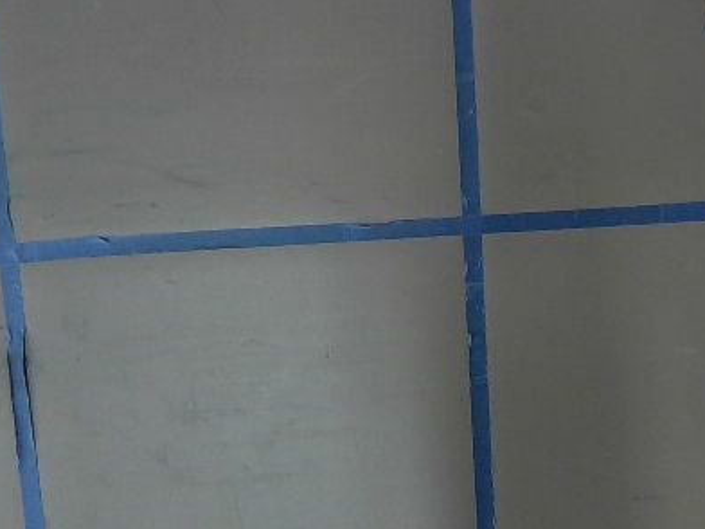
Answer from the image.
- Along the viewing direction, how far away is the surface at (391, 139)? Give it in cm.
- 42.2 cm
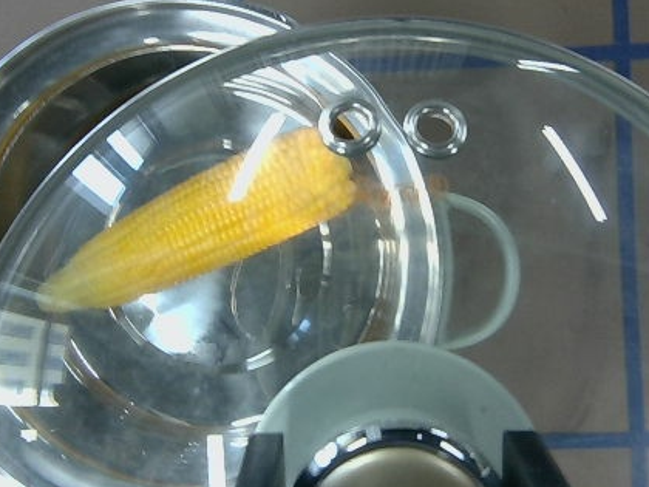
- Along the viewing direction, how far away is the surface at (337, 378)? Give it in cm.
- 16.4 cm
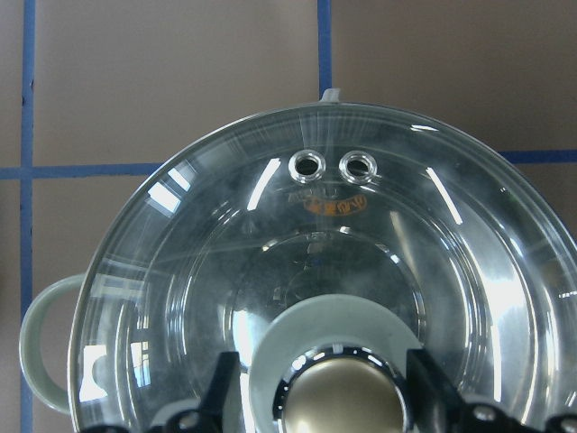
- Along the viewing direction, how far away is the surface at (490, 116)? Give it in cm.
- 32.1 cm
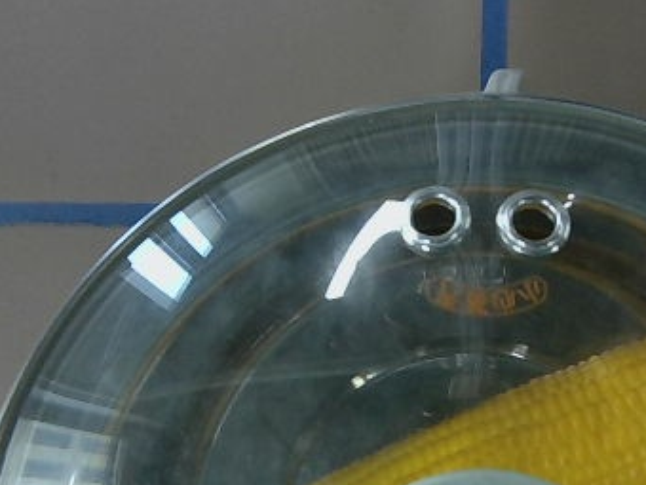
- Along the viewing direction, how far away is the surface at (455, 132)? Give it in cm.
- 21.6 cm
